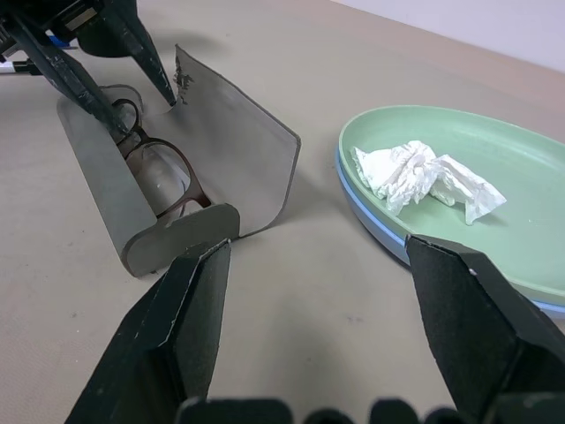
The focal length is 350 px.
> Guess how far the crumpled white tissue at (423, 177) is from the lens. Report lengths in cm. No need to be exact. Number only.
19
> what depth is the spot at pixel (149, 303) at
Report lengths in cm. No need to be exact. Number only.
7
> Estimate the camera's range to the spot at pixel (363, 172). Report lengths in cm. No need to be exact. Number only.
20
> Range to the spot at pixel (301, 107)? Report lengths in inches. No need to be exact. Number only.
12
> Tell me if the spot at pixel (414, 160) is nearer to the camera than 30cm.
Yes
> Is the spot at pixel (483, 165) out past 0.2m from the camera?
Yes
